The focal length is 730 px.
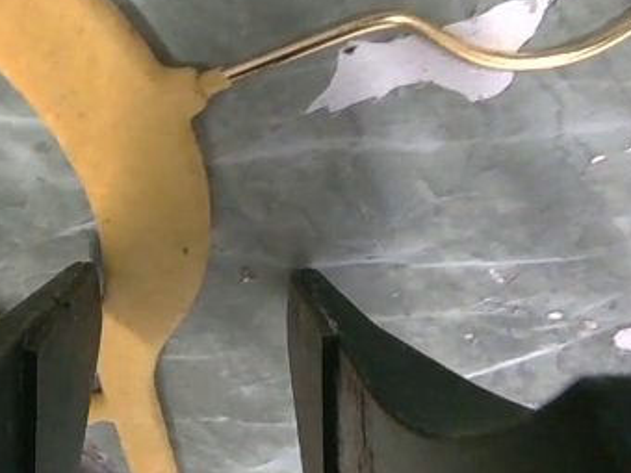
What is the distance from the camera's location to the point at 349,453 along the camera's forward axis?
8.4 centimetres

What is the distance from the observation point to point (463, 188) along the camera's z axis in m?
0.138

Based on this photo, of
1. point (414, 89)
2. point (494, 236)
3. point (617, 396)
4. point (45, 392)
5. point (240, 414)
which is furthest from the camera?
point (240, 414)

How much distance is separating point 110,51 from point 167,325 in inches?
2.61

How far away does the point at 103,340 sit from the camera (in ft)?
0.528

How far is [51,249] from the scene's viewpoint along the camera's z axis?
0.146 metres

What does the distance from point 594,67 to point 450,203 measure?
0.034 m

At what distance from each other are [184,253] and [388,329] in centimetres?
4.9

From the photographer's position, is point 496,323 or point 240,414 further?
point 240,414

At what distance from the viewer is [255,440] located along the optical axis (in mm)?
191

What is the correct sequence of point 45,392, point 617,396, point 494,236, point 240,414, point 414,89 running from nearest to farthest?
point 617,396 < point 45,392 < point 414,89 < point 494,236 < point 240,414

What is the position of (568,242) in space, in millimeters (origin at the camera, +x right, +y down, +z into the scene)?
(48, 1, 147)

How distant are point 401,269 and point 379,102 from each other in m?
0.040

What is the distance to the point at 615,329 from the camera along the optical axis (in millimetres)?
164

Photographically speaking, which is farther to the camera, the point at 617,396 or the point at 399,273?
the point at 399,273

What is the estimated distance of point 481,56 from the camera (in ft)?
0.390

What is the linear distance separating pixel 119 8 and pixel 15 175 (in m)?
0.042

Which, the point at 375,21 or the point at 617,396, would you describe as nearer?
the point at 617,396

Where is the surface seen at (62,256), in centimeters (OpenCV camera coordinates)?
(-5.3, 0.4, 14.8)

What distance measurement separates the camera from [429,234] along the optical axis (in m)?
0.145

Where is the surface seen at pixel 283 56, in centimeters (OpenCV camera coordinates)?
(-0.5, -2.9, 11.8)

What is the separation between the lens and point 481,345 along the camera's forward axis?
16.7 centimetres

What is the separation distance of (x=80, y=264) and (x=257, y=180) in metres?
0.038
